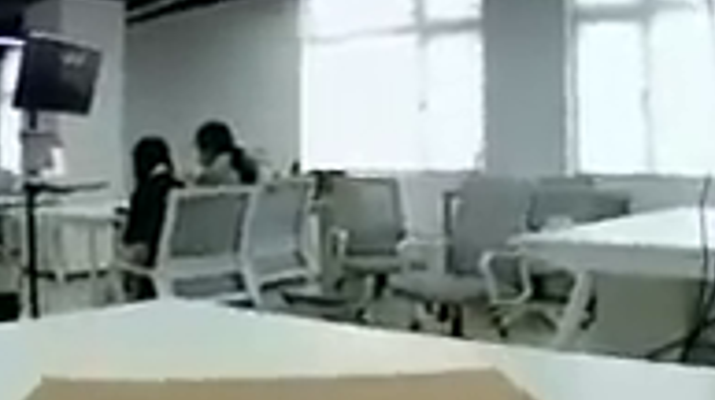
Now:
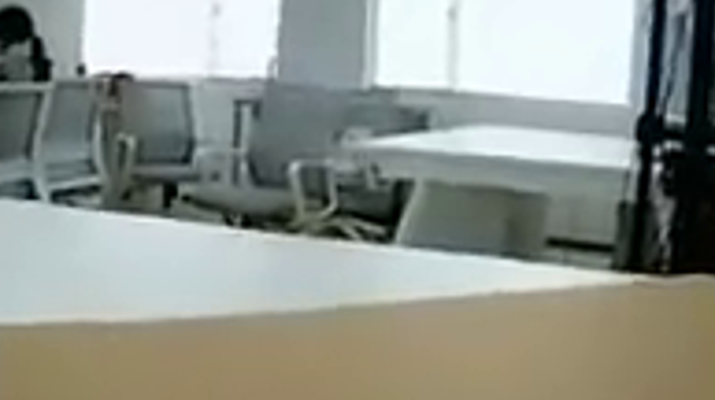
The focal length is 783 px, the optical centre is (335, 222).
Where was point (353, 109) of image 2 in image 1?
[550, 198]
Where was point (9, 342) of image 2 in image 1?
[50, 388]
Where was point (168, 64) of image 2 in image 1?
[383, 158]
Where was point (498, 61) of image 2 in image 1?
[693, 142]
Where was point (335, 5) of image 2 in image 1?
[535, 95]
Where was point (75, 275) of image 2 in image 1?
[186, 361]
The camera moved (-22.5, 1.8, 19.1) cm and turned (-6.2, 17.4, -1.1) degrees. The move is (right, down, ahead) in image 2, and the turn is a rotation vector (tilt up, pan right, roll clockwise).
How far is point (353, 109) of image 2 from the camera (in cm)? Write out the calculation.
In image 1: (550, 198)
Lens distortion: small
Corrected for the turn = (550, 198) rotated by (6.2, -17.4, 1.1) degrees = (309, 116)
Parallax in x = 309 - 353 = -44 px
Pixels from centre = 309 - 335 = -26 px
Depth = (focal length × move right - pixels from centre × move ahead) / parallax = (783 × (-22.5) - (-26) × 19.1) / (-44) = (-17617.5 - (-496.6)) / (-44) = -17120.9 / (-44) = 389.1 cm
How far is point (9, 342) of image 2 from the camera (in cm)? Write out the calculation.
In image 1: (50, 388)
Lens distortion: too large to triangulate
Depth ≈ 20.5 cm
